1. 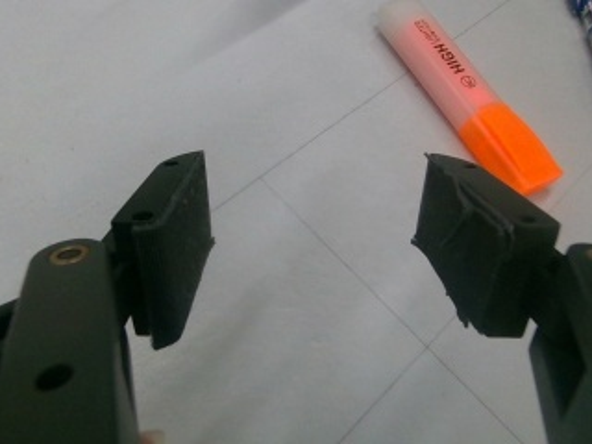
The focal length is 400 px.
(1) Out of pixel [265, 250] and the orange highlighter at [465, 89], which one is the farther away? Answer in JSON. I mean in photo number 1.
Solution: {"value": "orange highlighter at [465, 89]"}
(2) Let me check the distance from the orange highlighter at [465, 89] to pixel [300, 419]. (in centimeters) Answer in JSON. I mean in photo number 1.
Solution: {"value_cm": 15.3}
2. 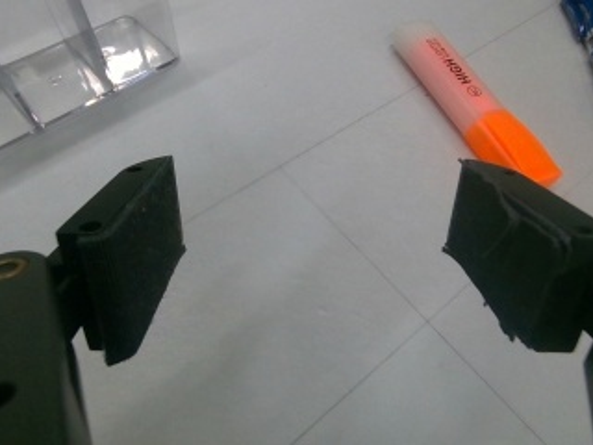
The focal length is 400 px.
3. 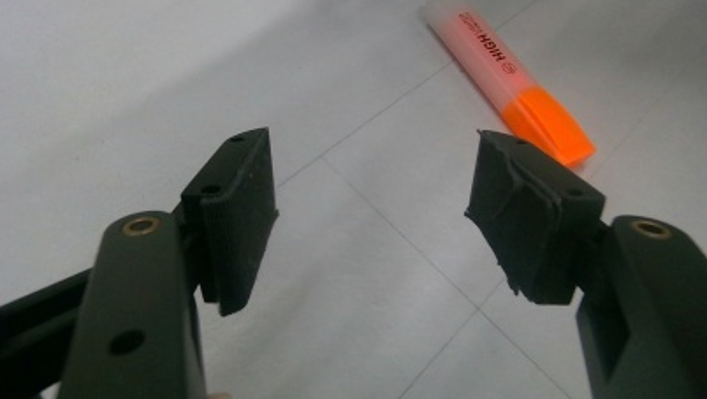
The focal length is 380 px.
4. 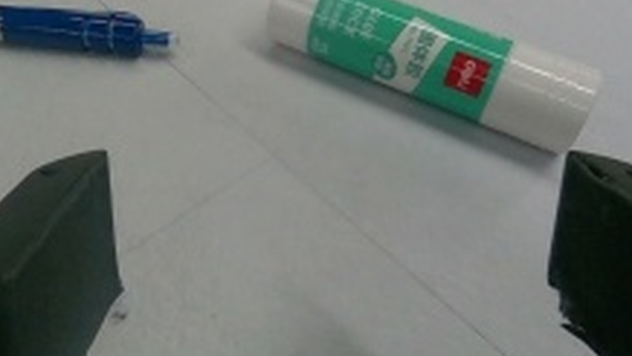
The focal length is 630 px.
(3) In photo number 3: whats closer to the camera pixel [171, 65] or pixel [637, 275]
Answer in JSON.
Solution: {"value": "pixel [637, 275]"}
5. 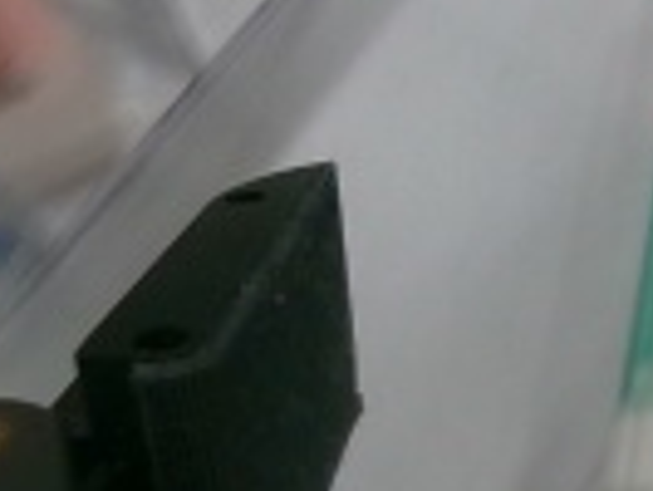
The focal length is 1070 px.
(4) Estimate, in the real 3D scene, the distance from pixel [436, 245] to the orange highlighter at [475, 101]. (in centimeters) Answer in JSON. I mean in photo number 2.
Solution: {"value_cm": 7.9}
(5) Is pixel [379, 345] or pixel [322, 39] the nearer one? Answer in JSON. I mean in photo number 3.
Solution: {"value": "pixel [379, 345]"}
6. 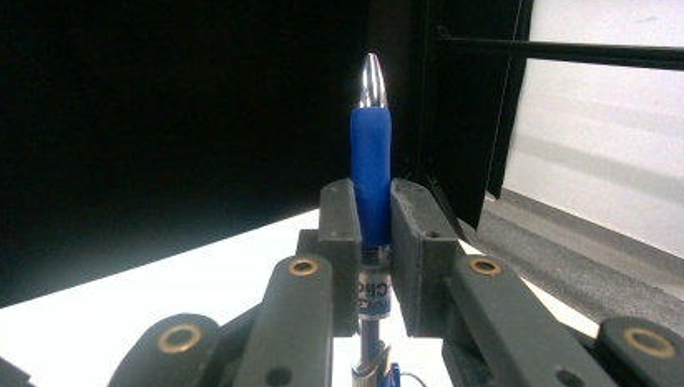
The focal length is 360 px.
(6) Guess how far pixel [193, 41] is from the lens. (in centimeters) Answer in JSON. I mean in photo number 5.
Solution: {"value_cm": 21.1}
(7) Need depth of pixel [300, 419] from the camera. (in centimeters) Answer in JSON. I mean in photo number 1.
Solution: {"value_cm": 12.9}
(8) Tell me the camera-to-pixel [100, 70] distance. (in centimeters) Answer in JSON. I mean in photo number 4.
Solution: {"value_cm": 19.3}
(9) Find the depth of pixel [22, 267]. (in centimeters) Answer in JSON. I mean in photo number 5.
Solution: {"value_cm": 19.3}
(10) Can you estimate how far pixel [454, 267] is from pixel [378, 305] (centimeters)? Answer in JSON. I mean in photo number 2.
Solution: {"value_cm": 3.7}
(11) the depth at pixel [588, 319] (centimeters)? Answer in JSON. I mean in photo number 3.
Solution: {"value_cm": 7.5}
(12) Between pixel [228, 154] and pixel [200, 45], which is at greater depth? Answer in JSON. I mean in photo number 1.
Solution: {"value": "pixel [200, 45]"}
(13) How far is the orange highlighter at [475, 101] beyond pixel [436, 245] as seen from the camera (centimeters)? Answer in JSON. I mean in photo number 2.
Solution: {"value_cm": 2.7}
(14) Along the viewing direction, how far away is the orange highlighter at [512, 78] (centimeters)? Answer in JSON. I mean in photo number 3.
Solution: {"value_cm": 18.8}
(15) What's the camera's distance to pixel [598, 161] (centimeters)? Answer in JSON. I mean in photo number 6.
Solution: {"value_cm": 138.5}
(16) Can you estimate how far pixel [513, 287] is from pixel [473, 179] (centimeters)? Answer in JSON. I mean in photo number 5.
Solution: {"value_cm": 2.2}
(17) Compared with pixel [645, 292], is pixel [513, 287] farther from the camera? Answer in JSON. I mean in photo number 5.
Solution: {"value": true}
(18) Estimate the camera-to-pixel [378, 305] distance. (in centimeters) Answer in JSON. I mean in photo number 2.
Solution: {"value_cm": 15.5}
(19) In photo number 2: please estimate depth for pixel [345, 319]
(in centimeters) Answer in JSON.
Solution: {"value_cm": 15.2}
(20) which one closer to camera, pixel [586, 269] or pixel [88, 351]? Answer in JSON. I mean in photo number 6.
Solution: {"value": "pixel [88, 351]"}
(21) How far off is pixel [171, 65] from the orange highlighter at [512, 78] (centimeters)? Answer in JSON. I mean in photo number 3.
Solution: {"value_cm": 17.2}
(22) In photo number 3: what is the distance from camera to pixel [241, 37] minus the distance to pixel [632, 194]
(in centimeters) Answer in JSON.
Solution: {"value_cm": 2.8}
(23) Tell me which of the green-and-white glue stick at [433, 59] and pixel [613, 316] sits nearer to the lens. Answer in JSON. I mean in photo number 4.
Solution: {"value": "pixel [613, 316]"}
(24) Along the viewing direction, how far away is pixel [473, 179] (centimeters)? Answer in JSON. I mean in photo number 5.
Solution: {"value_cm": 18.9}
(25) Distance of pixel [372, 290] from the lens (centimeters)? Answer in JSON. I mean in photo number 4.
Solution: {"value_cm": 15.6}
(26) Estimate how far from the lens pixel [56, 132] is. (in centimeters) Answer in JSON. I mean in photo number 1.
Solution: {"value_cm": 17.3}
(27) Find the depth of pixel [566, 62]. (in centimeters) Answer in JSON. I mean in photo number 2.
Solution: {"value_cm": 23.8}
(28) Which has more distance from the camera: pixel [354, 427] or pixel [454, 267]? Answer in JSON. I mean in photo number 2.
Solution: {"value": "pixel [454, 267]"}
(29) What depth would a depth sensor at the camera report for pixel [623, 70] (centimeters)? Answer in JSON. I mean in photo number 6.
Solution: {"value_cm": 123.8}
